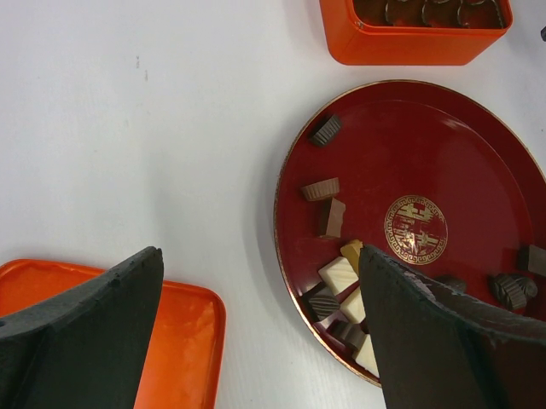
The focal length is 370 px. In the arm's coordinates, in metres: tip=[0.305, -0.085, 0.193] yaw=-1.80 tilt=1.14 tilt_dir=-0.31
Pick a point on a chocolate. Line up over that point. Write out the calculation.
Chocolate: pixel (533, 256)
Going straight down, the gripper lands at: (226, 277)
Gap right in the picture ≈ 0.306 m
Gap up in the picture ≈ 0.021 m
Picture right, in the arm's axes = (cos(yaw), sin(yaw)) = (cos(-1.80), sin(-1.80)) = (-0.227, -0.974)
Picture up, in the arm's axes = (-sin(yaw), cos(yaw)) = (0.974, -0.227)
Move = gap right × picture right + gap up × picture up = 0.306 × (-0.227, -0.974) + 0.021 × (0.974, -0.227) = (-0.049, -0.303) m
Target = tip + move = (0.305, -0.085) + (-0.049, -0.303) = (0.256, -0.388) m
Length of the move = √((-0.049)² + (-0.303)²) = 0.307 m
Lined up before the move (within 0.02 m)? 0.307 ≥ 0.02, so no
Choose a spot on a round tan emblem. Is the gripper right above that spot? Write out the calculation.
Round tan emblem: pixel (415, 223)
Going straight down, the gripper lands at: (226, 277)
Gap right in the picture ≈ 0.187 m
Gap up in the picture ≈ 0.054 m
Picture right, in the arm's axes = (cos(yaw), sin(yaw)) = (cos(-1.80), sin(-1.80)) = (-0.227, -0.974)
Picture up, in the arm's axes = (-sin(yaw), cos(yaw)) = (0.974, -0.227)
Move = gap right × picture right + gap up × picture up = 0.187 × (-0.227, -0.974) + 0.054 × (0.974, -0.227) = (0.010, -0.194) m
Target = tip + move = (0.305, -0.085) + (0.010, -0.194) = (0.315, -0.279) m
Length of the move = √(0.010² + (-0.194)²) = 0.194 m
Lined up (within 0.02 m)? 0.194 ≥ 0.02, so no
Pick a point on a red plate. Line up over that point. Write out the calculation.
Red plate: pixel (425, 155)
Going straight down, the gripper lands at: (226, 277)
Gap right in the picture ≈ 0.206 m
Gap up in the picture ≈ 0.127 m
Picture right, in the arm's axes = (cos(yaw), sin(yaw)) = (cos(-1.80), sin(-1.80)) = (-0.227, -0.974)
Picture up, in the arm's axes = (-sin(yaw), cos(yaw)) = (0.974, -0.227)
Move = gap right × picture right + gap up × picture up = 0.206 × (-0.227, -0.974) + 0.127 × (0.974, -0.227) = (0.077, -0.229) m
Target = tip + move = (0.305, -0.085) + (0.077, -0.229) = (0.382, -0.314) m
Length of the move = √(0.077² + (-0.229)²) = 0.242 m
Lined up before the move (within 0.02 m)? 0.242 ≥ 0.02, so no
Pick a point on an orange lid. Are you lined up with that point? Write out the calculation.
Orange lid: pixel (179, 381)
Going straight down, the gripper lands at: (226, 277)
Gap right in the picture ≈ -0.035 m
Gap up in the picture ≈ -0.082 m
Picture right, in the arm's axes = (cos(yaw), sin(yaw)) = (cos(-1.80), sin(-1.80)) = (-0.227, -0.974)
Picture up, in the arm's axes = (-sin(yaw), cos(yaw)) = (0.974, -0.227)
Move = gap right × picture right + gap up × picture up = -0.035 × (-0.227, -0.974) + (-0.082) × (0.974, -0.227) = (-0.072, 0.053) m
Target = tip + move = (0.305, -0.085) + (-0.072, 0.053) = (0.233, -0.032) m
Length of the move = √((-0.072)² + 0.053²) = 0.089 m
Lined up (within 0.02 m)? 0.089 ≥ 0.02, so no
